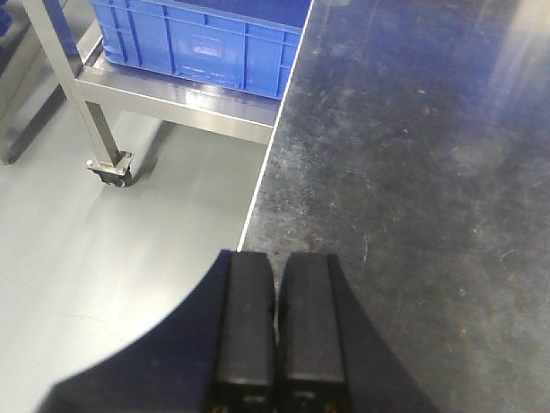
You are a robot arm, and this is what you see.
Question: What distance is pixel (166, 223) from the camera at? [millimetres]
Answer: In camera coordinates, pixel (166, 223) has a depth of 1161mm.

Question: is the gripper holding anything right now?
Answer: no, the gripper isn't holding anything.

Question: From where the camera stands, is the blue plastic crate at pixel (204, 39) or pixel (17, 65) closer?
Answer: Between the blue plastic crate at pixel (204, 39) and pixel (17, 65), the lens is nearest to the blue plastic crate at pixel (204, 39).

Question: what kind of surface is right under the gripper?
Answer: a dark, scuffed, shiny tabletop

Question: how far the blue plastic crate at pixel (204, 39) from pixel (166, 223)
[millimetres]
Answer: Straight-line distance, the blue plastic crate at pixel (204, 39) to pixel (166, 223): 544mm.

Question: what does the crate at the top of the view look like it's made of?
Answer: blue plastic

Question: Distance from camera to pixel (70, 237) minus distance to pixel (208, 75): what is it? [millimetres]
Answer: The depth gap between pixel (208, 75) and the farther pixel (70, 237) is 273mm.

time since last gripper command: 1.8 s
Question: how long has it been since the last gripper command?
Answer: it's been 1.8 seconds since the last gripper command.

